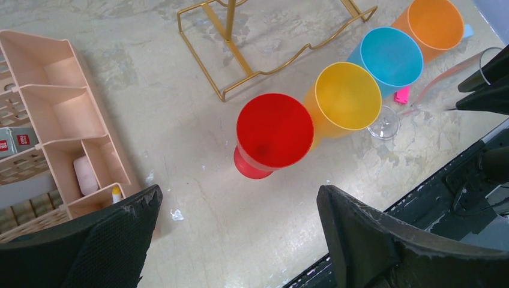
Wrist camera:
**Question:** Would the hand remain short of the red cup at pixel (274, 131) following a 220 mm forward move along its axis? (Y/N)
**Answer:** N

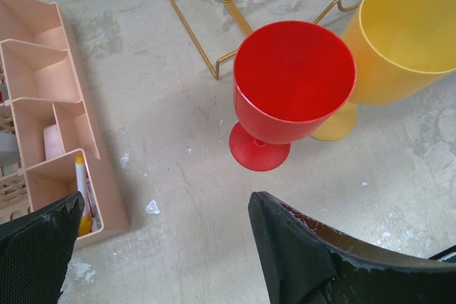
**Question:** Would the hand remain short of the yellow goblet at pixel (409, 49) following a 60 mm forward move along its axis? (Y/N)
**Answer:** Y

